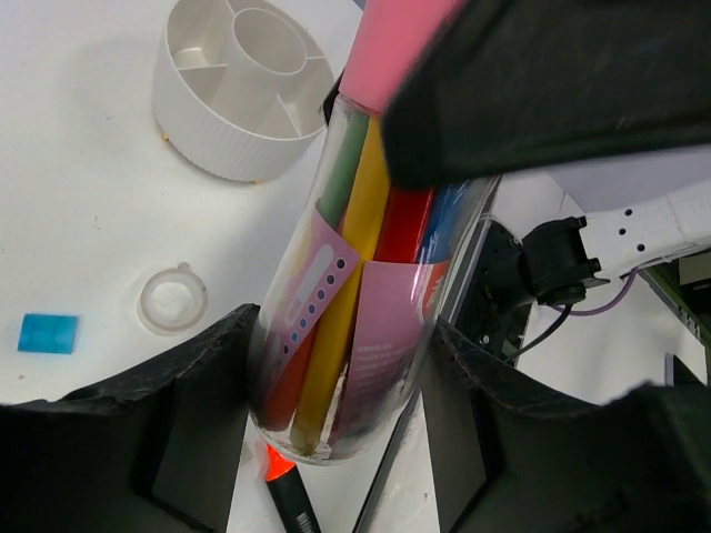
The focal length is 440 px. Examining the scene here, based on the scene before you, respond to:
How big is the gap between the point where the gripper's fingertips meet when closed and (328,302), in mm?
43

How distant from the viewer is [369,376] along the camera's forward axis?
11.4cm

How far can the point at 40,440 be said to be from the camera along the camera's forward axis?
1.91 inches

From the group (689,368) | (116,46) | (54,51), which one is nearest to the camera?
(54,51)

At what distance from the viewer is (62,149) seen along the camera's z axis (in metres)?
0.34

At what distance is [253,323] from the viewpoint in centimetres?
13.7

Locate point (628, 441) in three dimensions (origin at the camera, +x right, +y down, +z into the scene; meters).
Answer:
(0.025, 0.015, 0.039)

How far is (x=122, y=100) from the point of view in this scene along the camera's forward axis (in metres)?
0.38

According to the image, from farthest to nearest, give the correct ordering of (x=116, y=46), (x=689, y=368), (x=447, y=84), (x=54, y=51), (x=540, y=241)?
(x=689, y=368) → (x=540, y=241) → (x=116, y=46) → (x=54, y=51) → (x=447, y=84)

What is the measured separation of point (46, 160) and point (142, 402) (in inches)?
13.82

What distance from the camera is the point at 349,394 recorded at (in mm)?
115

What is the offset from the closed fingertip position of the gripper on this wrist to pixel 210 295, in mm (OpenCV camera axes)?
(-117, 5, 221)

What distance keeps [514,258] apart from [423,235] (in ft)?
1.49

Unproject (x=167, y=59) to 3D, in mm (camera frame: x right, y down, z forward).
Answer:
(-136, -153, 312)

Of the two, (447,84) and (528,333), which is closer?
(447,84)

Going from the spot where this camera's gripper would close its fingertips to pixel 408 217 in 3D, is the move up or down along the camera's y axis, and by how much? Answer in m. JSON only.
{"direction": "up", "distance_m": 0.028}

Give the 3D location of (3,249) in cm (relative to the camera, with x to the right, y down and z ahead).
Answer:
(-24.6, -1.5, 30.2)

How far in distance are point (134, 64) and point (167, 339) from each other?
259mm

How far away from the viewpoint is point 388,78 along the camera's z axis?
0.09 m

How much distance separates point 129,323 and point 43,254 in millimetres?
77

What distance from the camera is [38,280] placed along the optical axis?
1.008 feet

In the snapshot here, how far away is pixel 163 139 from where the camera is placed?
1.281 ft

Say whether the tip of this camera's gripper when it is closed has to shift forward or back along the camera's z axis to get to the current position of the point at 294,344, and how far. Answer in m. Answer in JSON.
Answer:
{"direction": "back", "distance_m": 0.035}

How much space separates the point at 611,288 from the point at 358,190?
31.37 inches

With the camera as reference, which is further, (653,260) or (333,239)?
(653,260)

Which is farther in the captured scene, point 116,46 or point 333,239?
point 116,46
